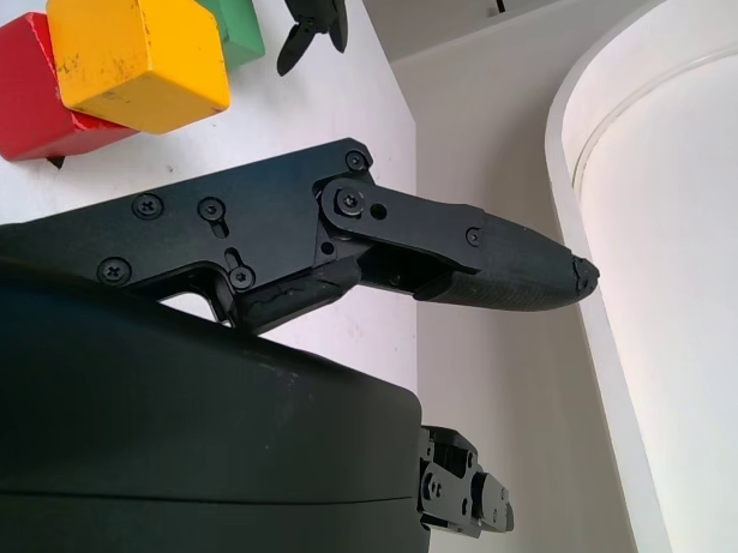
What distance is the spot at column 733, row 511 from the camera at (cm)?
64.0
How far from the camera would you say the spot at column 437, row 80 is (cm)?
119.5
What's the length of the vector from the spot at column 580, row 374 to the yellow block located at column 137, row 55 (cm)?
79.1
Is the yellow block located at column 137, row 55 in excess of 10 centimeters from the lens? True or false?
true
Estimate the camera's range to the spot at column 427, row 92. Give it in cm.
119.1
Find the distance between the spot at column 497, row 107 and the spot at column 575, row 158. Give it in cm.
23.3
Tell me if the spot at column 575, row 158 is beyond 70 centimeters from the camera. True or false?
true
what is distance of the spot at column 580, row 374 to the camera
Give it in cm.
78.4
